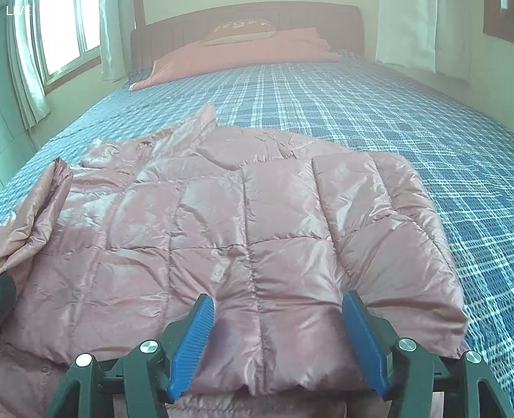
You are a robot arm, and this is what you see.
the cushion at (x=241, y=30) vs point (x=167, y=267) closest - point (x=167, y=267)
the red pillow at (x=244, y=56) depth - 932 millimetres
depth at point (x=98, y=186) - 228 millimetres
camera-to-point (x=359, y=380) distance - 77 millimetres
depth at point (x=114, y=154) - 275 millimetres
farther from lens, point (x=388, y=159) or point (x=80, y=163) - point (x=80, y=163)
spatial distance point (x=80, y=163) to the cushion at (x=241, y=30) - 1028 millimetres
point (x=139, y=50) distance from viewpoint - 1204 millimetres
